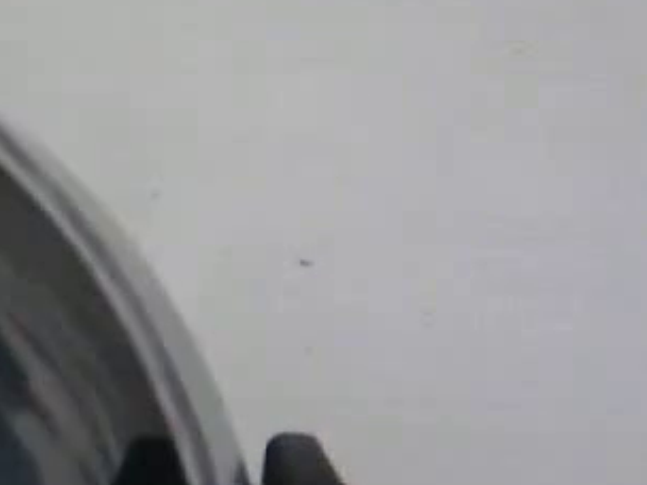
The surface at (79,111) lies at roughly 6.3 in from the camera.
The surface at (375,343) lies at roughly 6.1 in from the camera.
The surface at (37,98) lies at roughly 6.4 in from the camera.
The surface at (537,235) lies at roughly 6.2 in from the camera.
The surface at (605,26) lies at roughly 6.3 in from the camera.
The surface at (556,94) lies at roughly 6.3 in from the camera.
